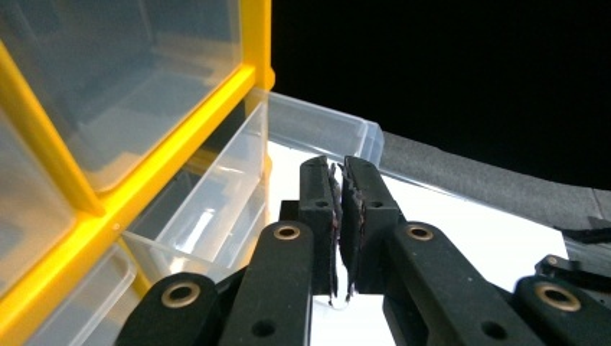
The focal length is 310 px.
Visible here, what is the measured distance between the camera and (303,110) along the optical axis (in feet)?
0.66

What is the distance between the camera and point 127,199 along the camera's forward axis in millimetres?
118

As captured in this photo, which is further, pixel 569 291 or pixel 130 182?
pixel 130 182

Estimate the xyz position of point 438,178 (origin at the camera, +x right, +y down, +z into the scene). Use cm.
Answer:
(54.6, 1.9, 128.1)

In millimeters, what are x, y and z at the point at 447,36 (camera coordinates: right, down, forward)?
(441, -425, 967)

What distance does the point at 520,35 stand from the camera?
0.91 meters

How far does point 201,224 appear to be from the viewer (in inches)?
6.40

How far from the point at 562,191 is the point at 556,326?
65.64 inches

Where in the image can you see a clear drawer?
[218, 206]

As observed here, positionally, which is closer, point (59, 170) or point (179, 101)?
point (59, 170)

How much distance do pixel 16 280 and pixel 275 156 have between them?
0.36m

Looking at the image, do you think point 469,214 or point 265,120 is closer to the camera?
point 265,120

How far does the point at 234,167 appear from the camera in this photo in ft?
0.61

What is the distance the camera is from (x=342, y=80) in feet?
3.90

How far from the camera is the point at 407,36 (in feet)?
3.29

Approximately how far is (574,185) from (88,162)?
61.85 inches

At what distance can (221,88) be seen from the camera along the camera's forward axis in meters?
0.17

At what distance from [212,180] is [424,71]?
42.25 inches
